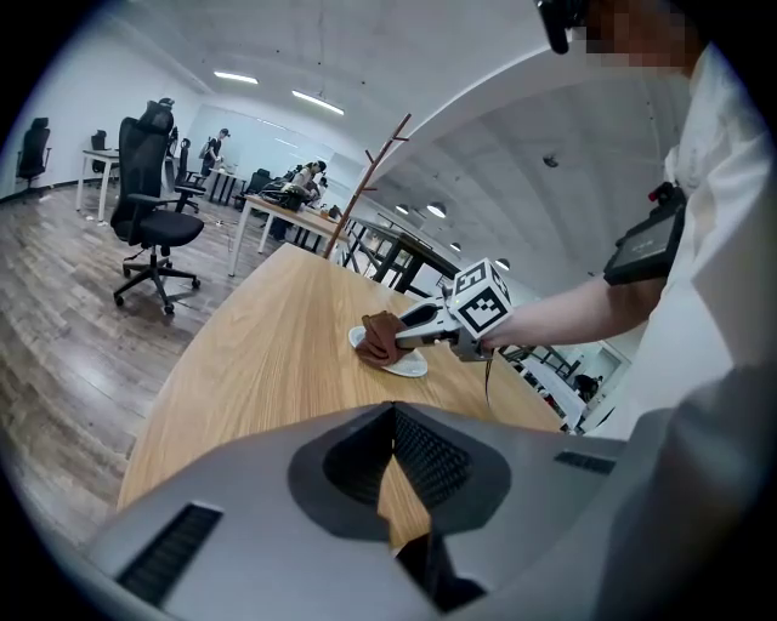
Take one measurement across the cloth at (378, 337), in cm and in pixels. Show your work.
Real size ≈ 8.6 cm
Opposite edges: (372, 314), (386, 366)
Apparent size = √((386 - 372)² + (366 - 314)²) = 54 px
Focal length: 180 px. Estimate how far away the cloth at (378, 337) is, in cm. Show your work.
Depth = focal length × real size / apparent size = 180 × 8.6 / 54 = 28.7 cm
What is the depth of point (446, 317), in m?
0.272
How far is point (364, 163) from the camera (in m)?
4.204
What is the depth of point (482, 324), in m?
0.233
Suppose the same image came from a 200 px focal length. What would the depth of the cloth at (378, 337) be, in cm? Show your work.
Depth = focal length × real size / apparent size = 200 × 8.6 / 54 = 31.9 cm
